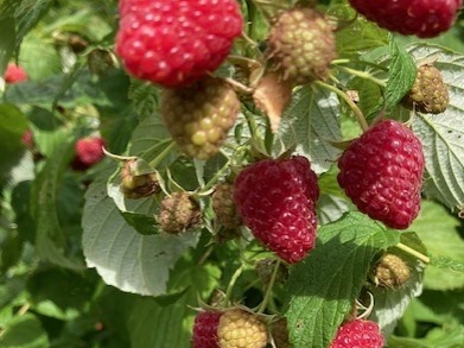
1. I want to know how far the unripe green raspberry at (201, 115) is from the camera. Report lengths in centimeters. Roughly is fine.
21 cm
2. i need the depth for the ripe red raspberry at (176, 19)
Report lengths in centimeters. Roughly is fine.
20 cm
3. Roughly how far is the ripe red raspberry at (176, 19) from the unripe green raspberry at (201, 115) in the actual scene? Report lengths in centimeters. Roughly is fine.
2 cm
